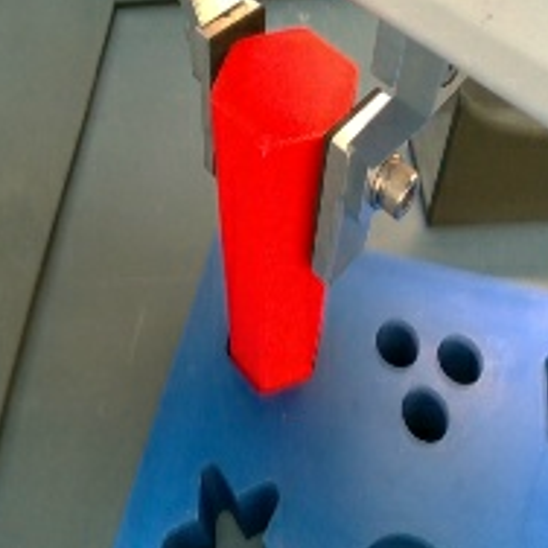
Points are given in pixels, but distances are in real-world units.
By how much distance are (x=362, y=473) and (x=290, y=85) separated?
0.113 meters

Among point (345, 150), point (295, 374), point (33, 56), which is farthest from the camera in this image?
point (33, 56)

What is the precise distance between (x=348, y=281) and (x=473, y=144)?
102 mm

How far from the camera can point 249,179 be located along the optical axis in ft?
0.411

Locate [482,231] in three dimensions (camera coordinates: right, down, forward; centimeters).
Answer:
(13.3, -2.0, 29.8)

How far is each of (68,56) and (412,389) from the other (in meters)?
0.328

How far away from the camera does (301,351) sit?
0.178 metres

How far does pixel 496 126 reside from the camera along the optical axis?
9.98 inches

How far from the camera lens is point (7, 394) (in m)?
0.248

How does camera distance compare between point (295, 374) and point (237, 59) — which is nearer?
point (237, 59)

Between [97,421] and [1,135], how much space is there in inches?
6.36

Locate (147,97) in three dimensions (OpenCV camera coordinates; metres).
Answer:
(-0.105, -0.109, 0.376)

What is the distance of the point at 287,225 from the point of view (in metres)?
0.132

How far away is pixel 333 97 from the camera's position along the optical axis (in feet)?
0.408

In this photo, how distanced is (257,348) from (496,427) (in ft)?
0.327

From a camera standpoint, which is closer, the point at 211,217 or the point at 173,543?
the point at 173,543

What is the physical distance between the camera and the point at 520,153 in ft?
0.867

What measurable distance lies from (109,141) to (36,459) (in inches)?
7.56

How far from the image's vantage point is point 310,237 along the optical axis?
0.455 feet

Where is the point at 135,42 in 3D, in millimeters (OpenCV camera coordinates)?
(-127, -159, 415)

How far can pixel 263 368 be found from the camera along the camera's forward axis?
0.177m

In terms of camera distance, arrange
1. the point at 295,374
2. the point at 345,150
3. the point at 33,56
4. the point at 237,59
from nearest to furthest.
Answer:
the point at 345,150
the point at 237,59
the point at 295,374
the point at 33,56

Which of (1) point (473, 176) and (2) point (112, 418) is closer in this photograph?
(2) point (112, 418)
